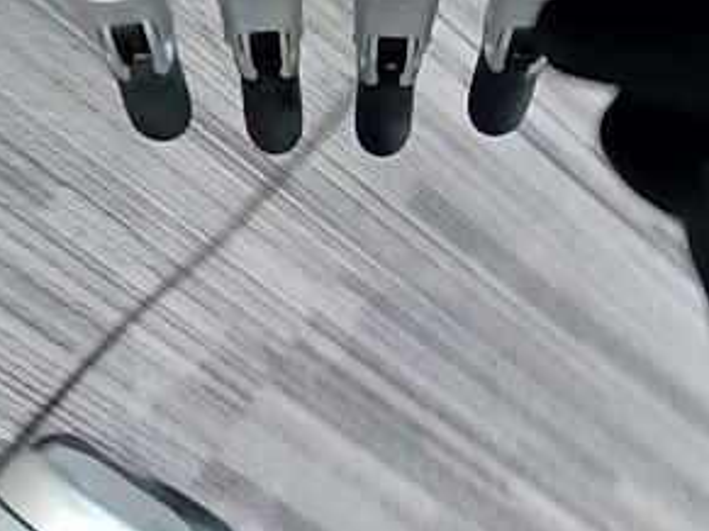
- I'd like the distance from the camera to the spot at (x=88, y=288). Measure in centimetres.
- Roughly 61.7 cm.
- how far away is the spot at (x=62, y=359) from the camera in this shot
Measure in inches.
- It's about 23.7 in away.
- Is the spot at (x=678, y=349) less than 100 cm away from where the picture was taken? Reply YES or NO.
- YES
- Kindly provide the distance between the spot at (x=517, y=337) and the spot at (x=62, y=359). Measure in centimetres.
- Roughly 40.3 cm in a straight line.
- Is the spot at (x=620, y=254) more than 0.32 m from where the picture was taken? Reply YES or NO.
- YES
